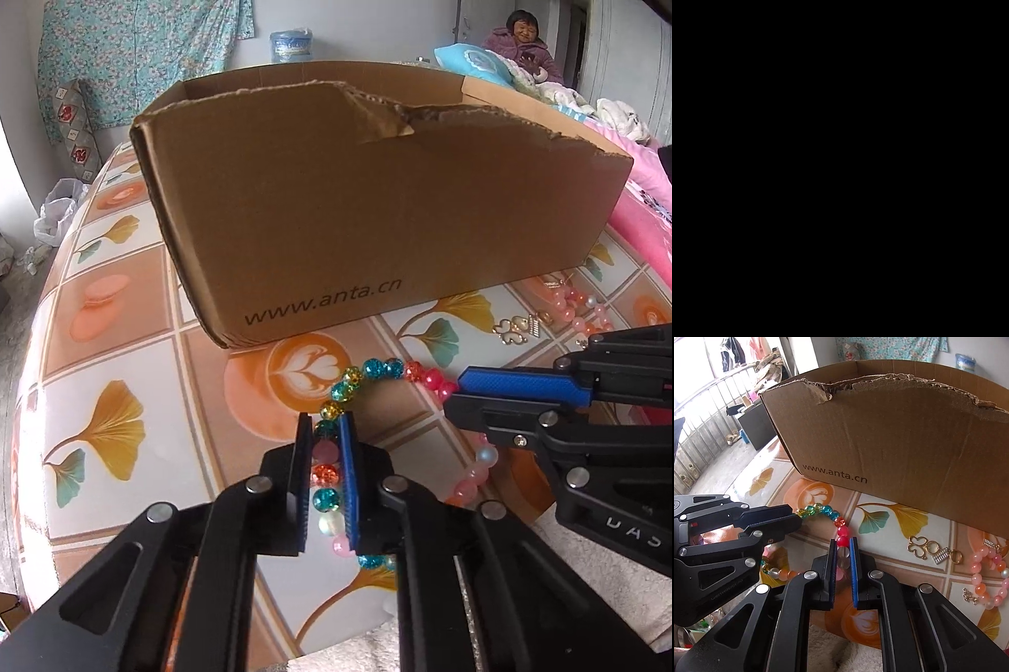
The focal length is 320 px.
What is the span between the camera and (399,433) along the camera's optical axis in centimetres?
13.0

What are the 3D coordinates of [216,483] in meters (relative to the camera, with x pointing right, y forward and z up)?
(-0.048, 0.112, -0.059)

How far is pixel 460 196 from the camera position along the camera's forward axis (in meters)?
0.118

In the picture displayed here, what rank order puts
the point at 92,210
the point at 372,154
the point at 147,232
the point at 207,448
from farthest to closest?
1. the point at 92,210
2. the point at 147,232
3. the point at 207,448
4. the point at 372,154

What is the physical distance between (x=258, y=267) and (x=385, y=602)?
13.7 cm

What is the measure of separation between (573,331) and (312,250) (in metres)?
0.179

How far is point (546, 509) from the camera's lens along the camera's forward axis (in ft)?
0.350

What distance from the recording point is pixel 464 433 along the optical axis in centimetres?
13.0

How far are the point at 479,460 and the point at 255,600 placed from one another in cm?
10.8

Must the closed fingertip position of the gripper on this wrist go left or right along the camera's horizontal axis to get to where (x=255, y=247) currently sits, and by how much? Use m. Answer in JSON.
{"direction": "left", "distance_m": 0.022}

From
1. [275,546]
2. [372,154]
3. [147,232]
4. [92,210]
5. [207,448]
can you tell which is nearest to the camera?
[275,546]

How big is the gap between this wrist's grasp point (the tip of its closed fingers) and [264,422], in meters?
0.024

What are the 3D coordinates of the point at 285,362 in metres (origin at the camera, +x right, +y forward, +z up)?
(-0.024, 0.150, -0.013)

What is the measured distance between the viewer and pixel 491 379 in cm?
11.0

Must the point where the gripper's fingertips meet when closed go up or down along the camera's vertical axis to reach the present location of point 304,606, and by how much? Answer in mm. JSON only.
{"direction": "down", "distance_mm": 59}

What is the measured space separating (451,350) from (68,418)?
0.207 metres

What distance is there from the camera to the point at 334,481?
105 millimetres

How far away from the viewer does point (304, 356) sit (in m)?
0.152

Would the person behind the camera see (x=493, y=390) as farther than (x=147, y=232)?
No

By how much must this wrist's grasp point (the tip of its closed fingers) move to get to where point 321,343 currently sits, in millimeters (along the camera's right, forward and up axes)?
(-1, 28, 36)

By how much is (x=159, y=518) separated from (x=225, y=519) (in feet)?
0.054

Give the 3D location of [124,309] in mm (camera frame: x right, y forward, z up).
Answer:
(-133, 168, 18)

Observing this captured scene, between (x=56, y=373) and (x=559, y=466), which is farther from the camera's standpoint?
(x=56, y=373)

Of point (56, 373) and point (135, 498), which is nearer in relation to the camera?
point (135, 498)

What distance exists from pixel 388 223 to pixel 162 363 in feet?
0.417

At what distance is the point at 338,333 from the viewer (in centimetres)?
16.1

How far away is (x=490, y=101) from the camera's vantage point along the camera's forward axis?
9.55 inches
